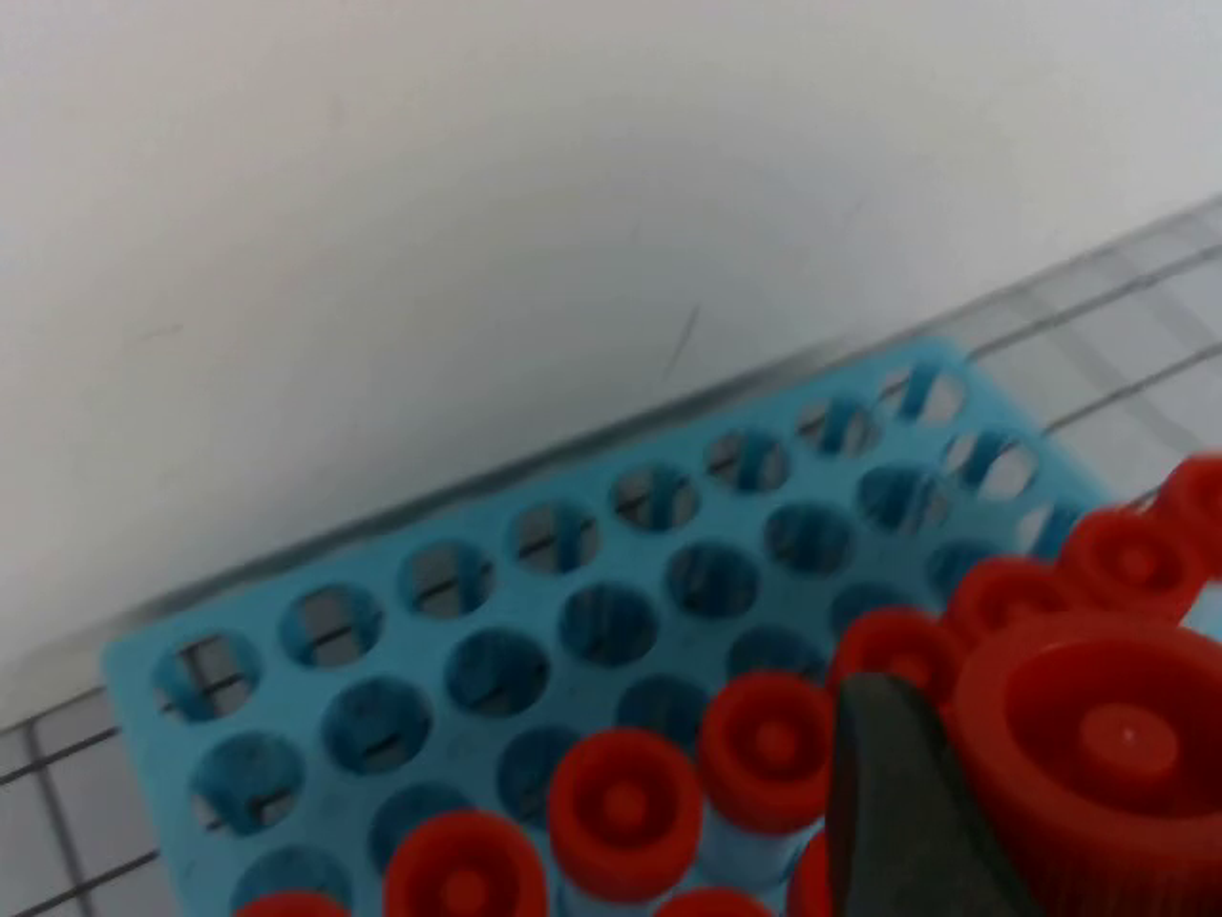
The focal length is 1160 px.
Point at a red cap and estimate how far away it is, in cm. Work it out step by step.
Pixel: (625, 803)
Edge pixels: (548, 815), (701, 815)
Size in the image = 701 - 548 = 153 px
True size ≈ 2.9 cm
Distance from the camera = focal length · true size / size in the image = 1160 · 2.9 / 153 = 22.0 cm
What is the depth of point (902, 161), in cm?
38.9
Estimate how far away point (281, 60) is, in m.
0.25
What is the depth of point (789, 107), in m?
0.34
